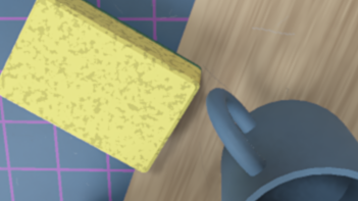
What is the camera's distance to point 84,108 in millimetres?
246

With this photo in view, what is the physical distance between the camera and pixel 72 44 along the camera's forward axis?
236 mm

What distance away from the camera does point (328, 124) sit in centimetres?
23.9

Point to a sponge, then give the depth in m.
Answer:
(98, 78), 0.240 m

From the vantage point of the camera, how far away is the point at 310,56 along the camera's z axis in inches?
10.48

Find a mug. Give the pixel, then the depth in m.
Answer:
[330,198], 0.289 m

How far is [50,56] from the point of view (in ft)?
0.784
